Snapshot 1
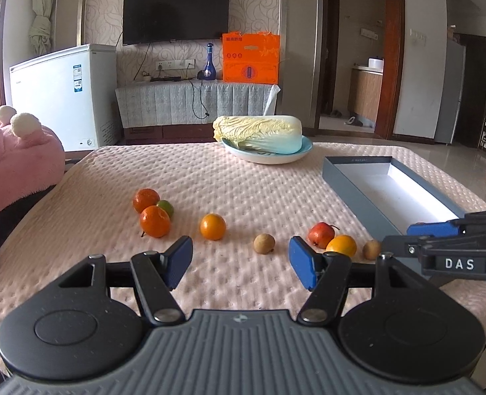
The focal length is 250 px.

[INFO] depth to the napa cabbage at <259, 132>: 20.2 inches.
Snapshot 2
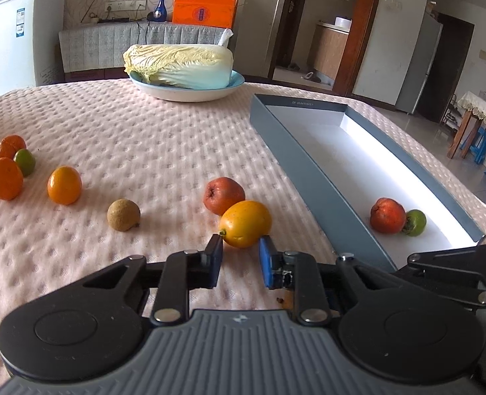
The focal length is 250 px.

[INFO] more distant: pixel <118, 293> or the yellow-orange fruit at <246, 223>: The yellow-orange fruit at <246, 223>.
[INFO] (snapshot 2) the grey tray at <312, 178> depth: 8.3 inches.
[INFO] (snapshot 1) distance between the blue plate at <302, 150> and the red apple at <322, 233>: 11.3 inches.
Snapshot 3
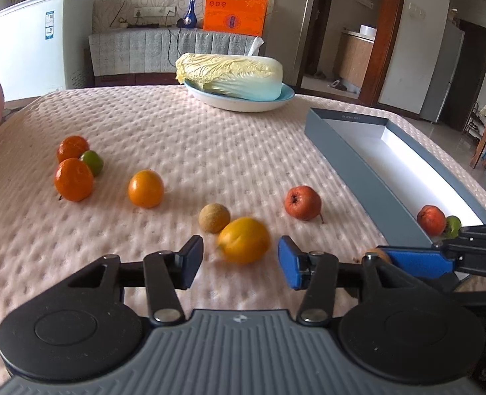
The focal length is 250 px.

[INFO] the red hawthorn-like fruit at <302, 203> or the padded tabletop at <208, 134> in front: The red hawthorn-like fruit.
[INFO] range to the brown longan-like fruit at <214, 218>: 7.4 inches.
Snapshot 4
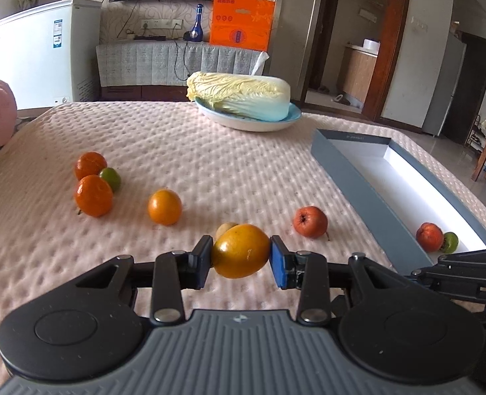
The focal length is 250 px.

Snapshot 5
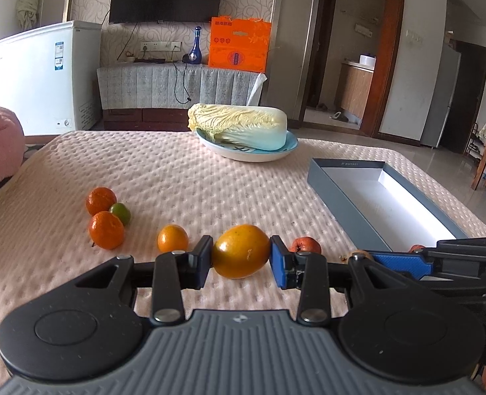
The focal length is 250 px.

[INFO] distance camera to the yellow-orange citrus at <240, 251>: 5.4 inches.
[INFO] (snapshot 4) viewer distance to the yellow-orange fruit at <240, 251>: 5.4 inches.
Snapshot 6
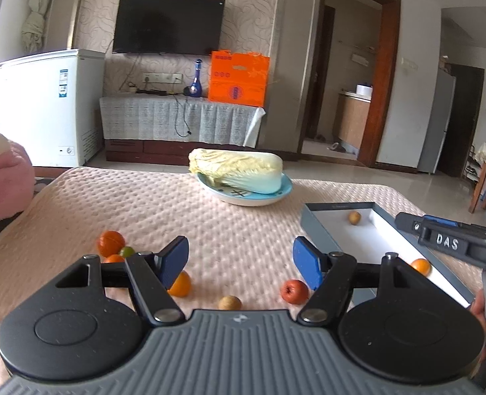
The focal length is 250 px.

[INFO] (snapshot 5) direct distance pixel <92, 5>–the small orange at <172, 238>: 94.6 inches.
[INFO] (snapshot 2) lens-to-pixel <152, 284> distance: 3.7 inches.
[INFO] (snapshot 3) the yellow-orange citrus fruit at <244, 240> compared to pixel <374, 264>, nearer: Pixel <374, 264>.
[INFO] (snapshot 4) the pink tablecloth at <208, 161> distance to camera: 12.8 inches.
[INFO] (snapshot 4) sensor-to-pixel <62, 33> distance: 39.2 inches.
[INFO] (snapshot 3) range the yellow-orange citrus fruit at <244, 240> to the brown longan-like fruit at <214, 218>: 1.8 inches.
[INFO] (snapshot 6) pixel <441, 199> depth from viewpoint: 84.1 inches.
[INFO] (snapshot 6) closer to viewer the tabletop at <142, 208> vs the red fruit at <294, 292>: The red fruit.
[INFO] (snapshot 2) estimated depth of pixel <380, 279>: 3.0 inches.
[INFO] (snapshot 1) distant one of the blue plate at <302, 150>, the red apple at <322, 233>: The blue plate.
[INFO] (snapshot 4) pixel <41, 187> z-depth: 8.8 inches.
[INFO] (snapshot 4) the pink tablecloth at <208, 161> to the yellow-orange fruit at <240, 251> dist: 8.1 inches.
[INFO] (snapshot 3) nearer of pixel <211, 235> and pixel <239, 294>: Pixel <239, 294>.
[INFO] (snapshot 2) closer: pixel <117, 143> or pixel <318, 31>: Pixel <117, 143>.
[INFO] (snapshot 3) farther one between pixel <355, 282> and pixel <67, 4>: Pixel <67, 4>.
